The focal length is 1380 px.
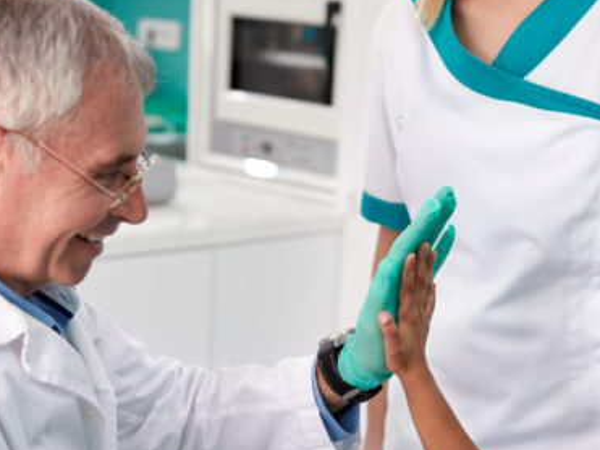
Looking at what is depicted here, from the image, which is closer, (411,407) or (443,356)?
(411,407)

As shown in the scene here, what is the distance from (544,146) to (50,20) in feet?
2.23

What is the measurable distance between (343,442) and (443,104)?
1.51ft

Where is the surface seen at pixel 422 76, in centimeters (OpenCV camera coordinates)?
(16, -19, 179)

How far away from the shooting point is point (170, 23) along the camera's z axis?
3.70 metres

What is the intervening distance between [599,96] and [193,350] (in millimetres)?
1250

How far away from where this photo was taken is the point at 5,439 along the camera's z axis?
1305 mm

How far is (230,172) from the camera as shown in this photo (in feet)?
10.6

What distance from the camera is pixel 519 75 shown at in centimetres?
174

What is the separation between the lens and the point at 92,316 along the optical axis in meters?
1.62

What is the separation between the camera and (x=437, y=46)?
70.5 inches

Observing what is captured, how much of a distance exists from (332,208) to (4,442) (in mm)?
1718

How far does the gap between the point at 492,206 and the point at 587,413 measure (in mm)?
287

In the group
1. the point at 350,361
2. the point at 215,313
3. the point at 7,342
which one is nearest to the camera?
the point at 7,342

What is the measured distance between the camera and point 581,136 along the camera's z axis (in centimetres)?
169

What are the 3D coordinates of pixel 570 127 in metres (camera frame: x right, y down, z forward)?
(0.32, -0.12, 1.69)

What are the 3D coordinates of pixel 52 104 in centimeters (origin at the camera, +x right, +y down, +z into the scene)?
(-23, -11, 129)

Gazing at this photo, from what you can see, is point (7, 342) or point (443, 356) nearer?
point (7, 342)

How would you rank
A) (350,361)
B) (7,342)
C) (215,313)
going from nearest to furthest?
1. (7,342)
2. (350,361)
3. (215,313)

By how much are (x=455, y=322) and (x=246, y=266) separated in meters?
1.04

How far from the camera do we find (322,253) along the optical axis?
2934 mm

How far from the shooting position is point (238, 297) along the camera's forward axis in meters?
2.80
